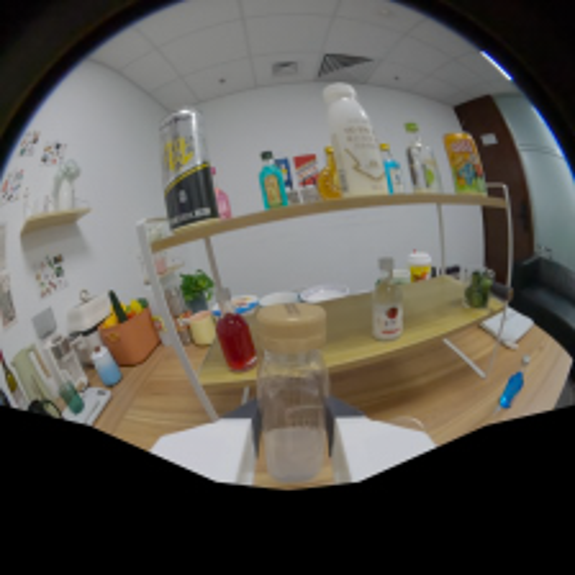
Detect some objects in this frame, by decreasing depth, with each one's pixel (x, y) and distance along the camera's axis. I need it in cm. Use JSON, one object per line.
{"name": "green potted plant", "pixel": [196, 288], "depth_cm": 134.5}
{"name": "orange basket", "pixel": [132, 340], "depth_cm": 55.7}
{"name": "clear glass bottle", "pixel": [222, 201], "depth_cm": 30.2}
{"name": "clear glass bottle", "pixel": [327, 183], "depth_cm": 30.1}
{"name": "two-tier shelf rack", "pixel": [432, 309], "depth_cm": 29.3}
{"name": "teal liquid bottle", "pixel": [270, 175], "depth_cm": 29.0}
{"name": "clear glass bottle", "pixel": [391, 165], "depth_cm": 28.2}
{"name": "red liquid bottle", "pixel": [234, 340], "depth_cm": 23.8}
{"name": "clear glass bottle", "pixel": [386, 293], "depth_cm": 23.5}
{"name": "clear glass bottle", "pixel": [424, 175], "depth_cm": 19.2}
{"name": "white bottle", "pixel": [355, 147], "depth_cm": 18.4}
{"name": "black and silver can", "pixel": [183, 147], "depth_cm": 17.1}

